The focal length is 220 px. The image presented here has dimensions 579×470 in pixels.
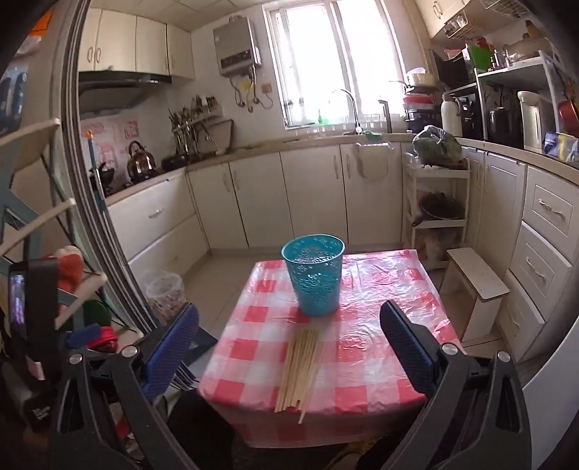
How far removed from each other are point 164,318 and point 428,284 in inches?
46.77

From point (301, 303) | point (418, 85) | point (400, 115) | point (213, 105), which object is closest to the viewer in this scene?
point (301, 303)

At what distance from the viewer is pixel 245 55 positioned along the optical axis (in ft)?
4.28

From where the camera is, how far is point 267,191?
143.3cm

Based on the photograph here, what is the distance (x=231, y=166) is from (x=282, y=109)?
2.413ft

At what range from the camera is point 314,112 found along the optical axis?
1.64 metres

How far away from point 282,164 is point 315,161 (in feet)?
0.67

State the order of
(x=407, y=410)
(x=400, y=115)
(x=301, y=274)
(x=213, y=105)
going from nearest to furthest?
(x=407, y=410), (x=301, y=274), (x=400, y=115), (x=213, y=105)

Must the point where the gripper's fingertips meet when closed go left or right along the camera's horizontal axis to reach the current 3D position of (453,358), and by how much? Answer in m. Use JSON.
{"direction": "right", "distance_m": 0.061}

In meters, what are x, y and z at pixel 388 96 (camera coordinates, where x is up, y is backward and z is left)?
(1.225, -1.438, -0.826)

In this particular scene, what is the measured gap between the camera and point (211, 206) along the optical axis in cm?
158.7

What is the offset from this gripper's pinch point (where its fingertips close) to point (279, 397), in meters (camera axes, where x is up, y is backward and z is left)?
(-0.231, -0.187, 0.018)

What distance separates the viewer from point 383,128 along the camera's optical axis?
151.9cm

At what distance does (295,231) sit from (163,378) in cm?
146.8

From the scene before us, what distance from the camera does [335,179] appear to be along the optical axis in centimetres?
129.4

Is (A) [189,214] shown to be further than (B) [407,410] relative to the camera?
Yes

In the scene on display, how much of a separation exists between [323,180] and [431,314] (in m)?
1.06

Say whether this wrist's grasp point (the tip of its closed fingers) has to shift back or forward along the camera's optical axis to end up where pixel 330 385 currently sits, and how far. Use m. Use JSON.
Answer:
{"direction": "forward", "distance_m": 0.196}

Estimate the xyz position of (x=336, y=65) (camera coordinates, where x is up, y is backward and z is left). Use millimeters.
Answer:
(1514, -1420, -398)

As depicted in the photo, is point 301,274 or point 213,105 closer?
point 301,274

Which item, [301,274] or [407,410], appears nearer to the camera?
[407,410]

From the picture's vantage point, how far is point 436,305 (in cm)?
42.4

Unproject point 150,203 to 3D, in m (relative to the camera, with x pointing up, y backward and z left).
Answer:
(0.243, -1.177, 0.869)

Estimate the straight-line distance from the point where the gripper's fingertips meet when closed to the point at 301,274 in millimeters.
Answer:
313

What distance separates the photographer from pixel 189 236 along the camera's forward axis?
1545mm

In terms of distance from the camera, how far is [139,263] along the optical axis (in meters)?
1.08

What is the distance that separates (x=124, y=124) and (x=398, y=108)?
2350mm
